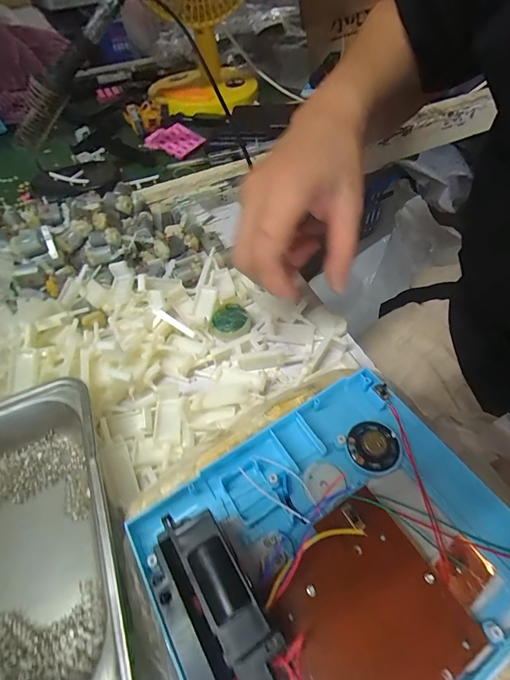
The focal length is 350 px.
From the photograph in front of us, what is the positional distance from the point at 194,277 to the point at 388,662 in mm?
291

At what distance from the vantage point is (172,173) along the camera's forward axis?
1.565ft

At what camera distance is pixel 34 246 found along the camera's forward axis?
1.039ft

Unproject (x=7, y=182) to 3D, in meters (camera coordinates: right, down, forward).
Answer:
(-0.343, -0.219, 0.478)

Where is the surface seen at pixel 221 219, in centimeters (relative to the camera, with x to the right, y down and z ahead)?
(-3.9, -14.0, 40.2)

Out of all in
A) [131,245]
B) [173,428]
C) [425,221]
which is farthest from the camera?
[425,221]

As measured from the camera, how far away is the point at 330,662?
0.469 ft

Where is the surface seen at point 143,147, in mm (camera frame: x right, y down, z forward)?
(-167, -289, 518)

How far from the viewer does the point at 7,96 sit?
1.952 ft

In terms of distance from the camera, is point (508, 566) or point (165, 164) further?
point (165, 164)

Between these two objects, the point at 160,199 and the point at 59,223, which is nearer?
the point at 59,223

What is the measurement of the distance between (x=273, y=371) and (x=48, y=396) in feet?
0.519

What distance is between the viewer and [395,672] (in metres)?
0.140

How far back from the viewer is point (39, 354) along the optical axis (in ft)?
0.840

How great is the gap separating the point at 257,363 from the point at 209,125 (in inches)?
18.43

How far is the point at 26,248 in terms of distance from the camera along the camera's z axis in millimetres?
315

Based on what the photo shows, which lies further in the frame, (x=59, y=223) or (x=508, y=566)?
(x=59, y=223)

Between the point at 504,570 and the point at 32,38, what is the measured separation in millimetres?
992

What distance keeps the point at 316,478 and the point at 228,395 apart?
8.4cm

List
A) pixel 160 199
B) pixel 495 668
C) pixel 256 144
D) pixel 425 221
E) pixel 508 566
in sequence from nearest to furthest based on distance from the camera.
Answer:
pixel 495 668
pixel 508 566
pixel 160 199
pixel 256 144
pixel 425 221

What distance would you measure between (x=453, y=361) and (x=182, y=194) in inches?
13.84

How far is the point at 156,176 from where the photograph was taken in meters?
0.455

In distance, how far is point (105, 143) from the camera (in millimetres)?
533
